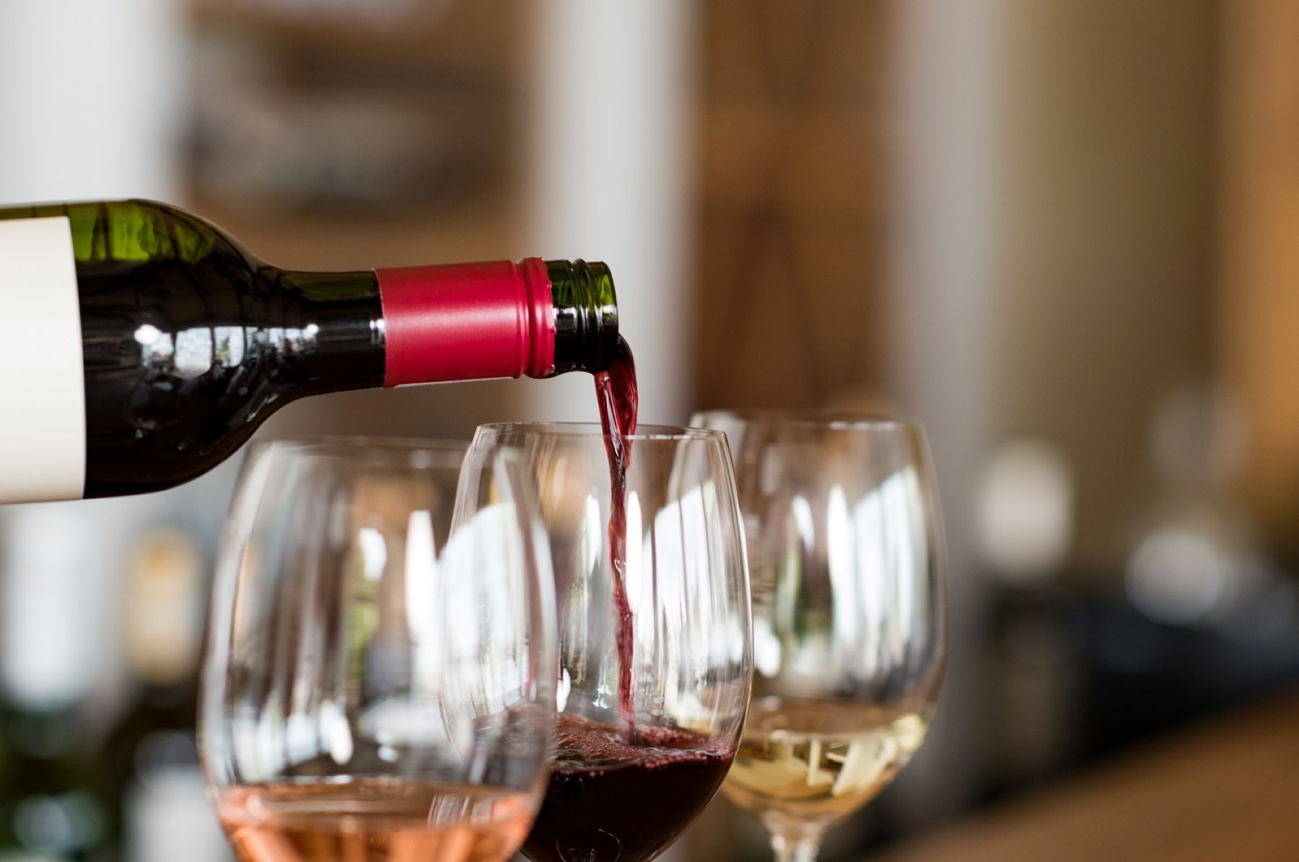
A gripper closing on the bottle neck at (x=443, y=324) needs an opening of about 1.1 inches.
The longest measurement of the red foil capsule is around 1.7 inches.
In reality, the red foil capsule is 1.1 inches wide.
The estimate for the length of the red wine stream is 4.1 inches.
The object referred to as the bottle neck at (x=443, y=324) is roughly 3.5 inches long.
